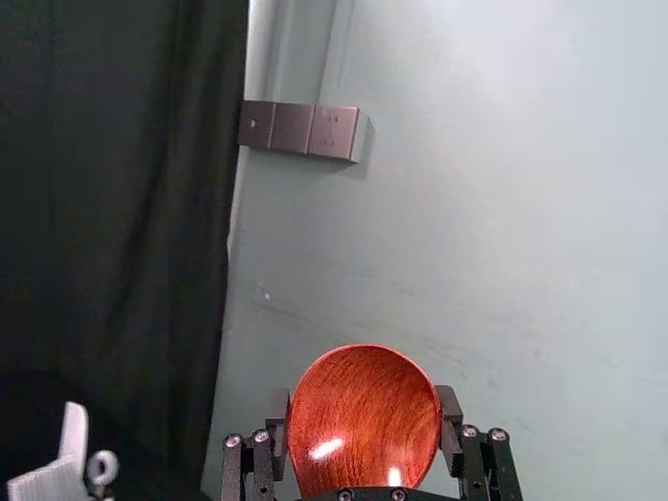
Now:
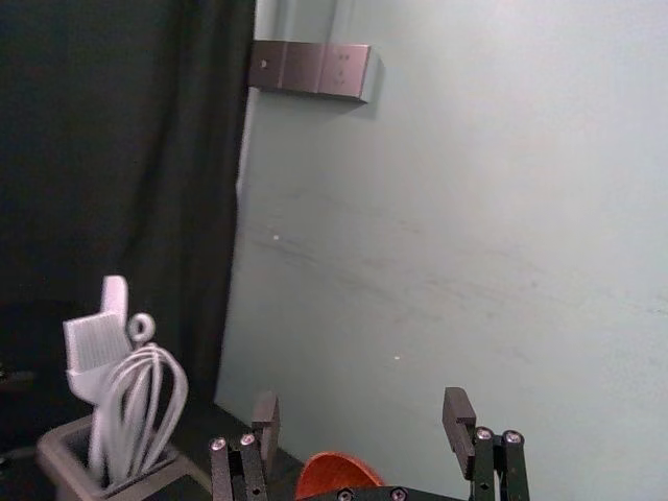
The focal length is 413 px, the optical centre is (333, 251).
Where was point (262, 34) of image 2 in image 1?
[251, 95]
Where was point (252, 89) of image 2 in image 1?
[242, 147]
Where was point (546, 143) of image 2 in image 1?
[541, 208]
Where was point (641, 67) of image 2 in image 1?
[632, 135]
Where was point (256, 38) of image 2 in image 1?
[245, 98]
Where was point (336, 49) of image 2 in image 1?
[325, 111]
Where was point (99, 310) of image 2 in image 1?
[83, 377]
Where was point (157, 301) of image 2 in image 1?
[144, 363]
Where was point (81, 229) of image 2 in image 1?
[65, 294]
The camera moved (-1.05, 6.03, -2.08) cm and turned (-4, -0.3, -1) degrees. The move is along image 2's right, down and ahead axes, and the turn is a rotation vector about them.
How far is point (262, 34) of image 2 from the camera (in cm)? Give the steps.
In image 1: (251, 95)
Lens distortion: small
Corrected for the turn = (251, 95) rotated by (4, 0.3, 1) degrees = (254, 60)
Parallax in y = 60 - 34 = 26 px
Pixels from centre = 60 - 251 = -191 px
Depth = (focal length * move down - pixels from centre * move ahead) / parallax = (413 * 6.03 - (-191) * (-2.08)) / 26 = (2490.39 - 397.28) / 26 = 2093.11 / 26 = 80.5 cm
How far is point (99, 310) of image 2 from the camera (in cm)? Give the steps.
In image 1: (83, 377)
Lens distortion: small
Corrected for the turn = (83, 377) rotated by (4, 0.3, 1) degrees = (89, 342)
Parallax in y = 342 - 310 = 32 px
Pixels from centre = 342 - 251 = 91 px
Depth = (focal length * move down - pixels from centre * move ahead) / parallax = (413 * 6.03 - 91 * (-2.08)) / 32 = (2490.39 - (-189.28)) / 32 = 2679.67 / 32 = 83.7 cm
